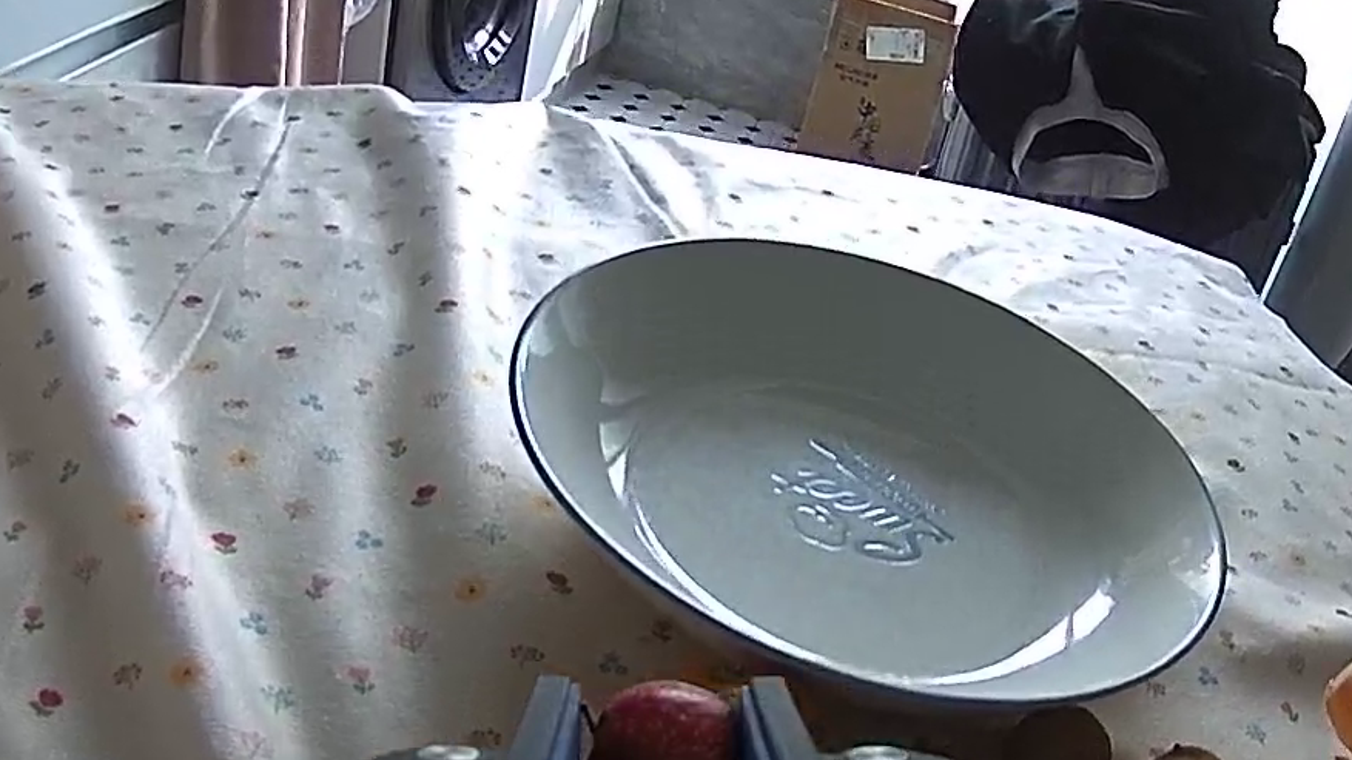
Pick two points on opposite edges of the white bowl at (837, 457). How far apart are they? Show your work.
Real size ~ 19.9 cm
Edges: (519, 336), (1212, 613)
Size in pixels = sqrt((1212 - 519)**2 + (613 - 336)**2) = 746 px
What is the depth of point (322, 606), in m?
0.262
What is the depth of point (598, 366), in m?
0.328
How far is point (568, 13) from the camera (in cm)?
240.9
